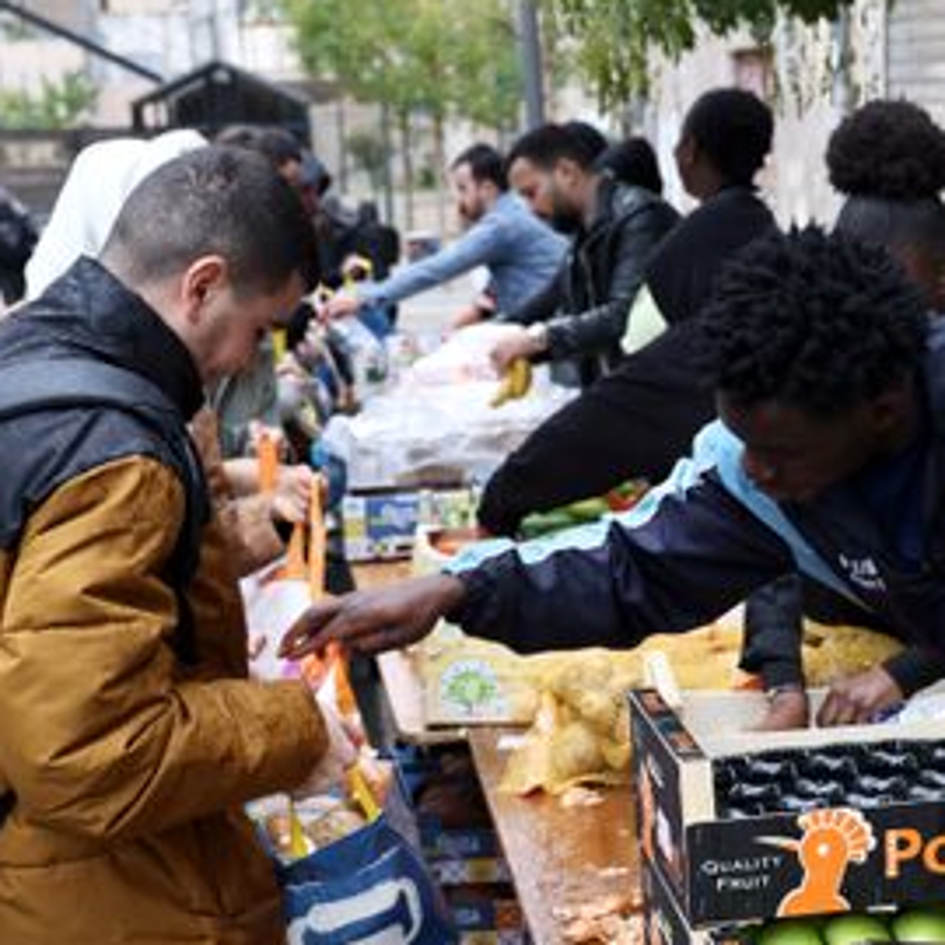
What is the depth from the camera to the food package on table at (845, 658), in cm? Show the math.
Edges: (802, 650), (900, 650)
Real span across the view ≈ 19.3 cm
Span in the image = 900 − 802 = 98 px
Focal length ≈ 1940 px
Depth = focal length × real span ÷ span in the image = 1940 × 19.3 ÷ 98 = 382.1 cm
